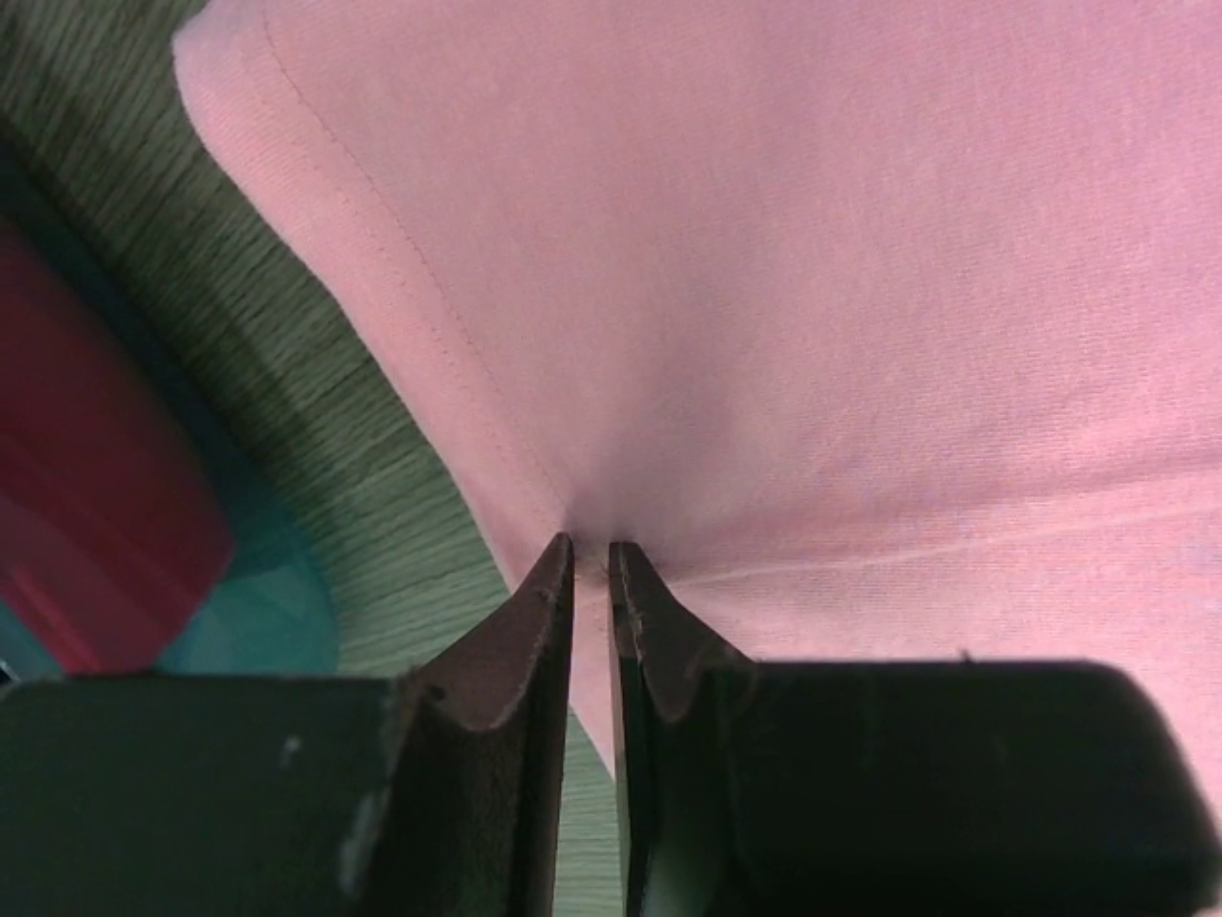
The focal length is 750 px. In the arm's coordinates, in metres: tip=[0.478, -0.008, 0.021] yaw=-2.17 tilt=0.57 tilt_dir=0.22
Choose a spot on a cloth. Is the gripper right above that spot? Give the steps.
Cloth: pixel (816, 300)
Going straight down, the gripper lands at: (610, 536)
Gap right in the picture ~ 0.035 m
Gap up in the picture ~ 0.054 m
Picture right, in the arm's axes = (cos(yaw), sin(yaw)) = (cos(-2.17), sin(-2.17)) = (-0.564, -0.826)
Picture up, in the arm's axes = (-sin(yaw), cos(yaw)) = (0.826, -0.564)
Move = gap right * picture right + gap up * picture up = 0.035 * (-0.564, -0.826) + 0.054 * (0.826, -0.564) = (0.025, -0.059) m
Target = tip + move = (0.478, -0.008) + (0.025, -0.059) = (0.503, -0.067) m
Length of the move = sqrt(0.025**2 + (-0.059)**2) = 0.064 m
Lined up (within 0.02 m)? 0.064 >= 0.02, so no
